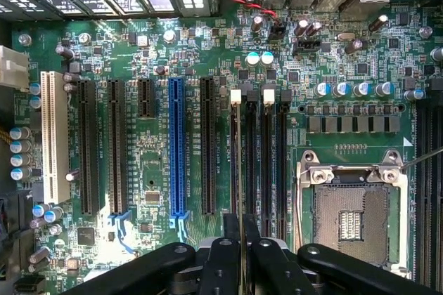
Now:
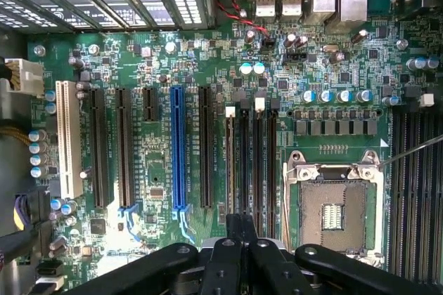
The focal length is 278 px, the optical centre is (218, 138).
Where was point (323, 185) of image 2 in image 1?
[339, 189]
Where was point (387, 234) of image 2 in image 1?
[412, 246]
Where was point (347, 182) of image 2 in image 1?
[366, 185]
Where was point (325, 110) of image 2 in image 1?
[340, 105]
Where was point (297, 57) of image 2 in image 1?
[310, 45]
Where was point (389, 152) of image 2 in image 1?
[413, 152]
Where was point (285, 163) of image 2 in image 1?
[296, 164]
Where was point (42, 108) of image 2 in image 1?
[26, 103]
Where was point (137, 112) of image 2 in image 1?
[131, 107]
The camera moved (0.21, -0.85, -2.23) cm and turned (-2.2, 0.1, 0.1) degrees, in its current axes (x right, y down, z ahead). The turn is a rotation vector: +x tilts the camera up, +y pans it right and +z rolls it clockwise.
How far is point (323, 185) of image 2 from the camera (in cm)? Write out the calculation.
Same point in image 1: (339, 189)
Lens distortion: small
Without the rotation = (339, 189) rotated by (2.2, -0.1, -0.1) degrees = (338, 178)
Shift in x = 338 - 323 = 15 px
Pixels from centre = 338 - 218 = 120 px
Depth = (focal length * move right - pixels from centre * move ahead) / shift = (278 * 0.21 - 120 * (-2.23)) / 15 = (58.38 - (-267.6)) / 15 = 325.98 / 15 = 21.7 cm
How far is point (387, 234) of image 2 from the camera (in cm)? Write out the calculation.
Same point in image 1: (412, 246)
Lens distortion: small
Without the rotation = (412, 246) rotated by (2.2, -0.1, -0.1) degrees = (409, 233)
Shift in x = 409 - 387 = 22 px
Pixels from centre = 409 - 218 = 191 px
Depth = (focal length * move right - pixels from centre * move ahead) / shift = (278 * 0.21 - 191 * (-2.23)) / 22 = (58.38 - (-425.93)) / 22 = 484.31 / 22 = 22.0 cm
